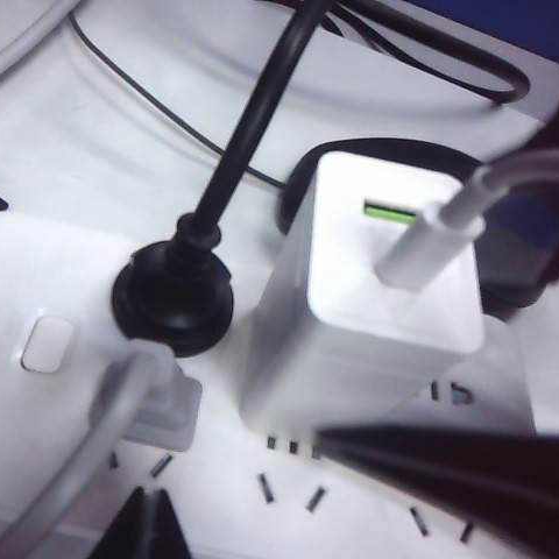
Q: What's the horizontal offset of the charger located at (346, 344) from the tool tip in this view? Report lengths in inches.
A: 1.4 inches right
Q: Which one, up or down in the camera frame, makes the tool point straight at the charger located at (346, 344)?
A: up
Q: In the direction the gripper is pointing, how far off is the charger located at (346, 344)? Report lengths in inches.
A: 0.6 inches
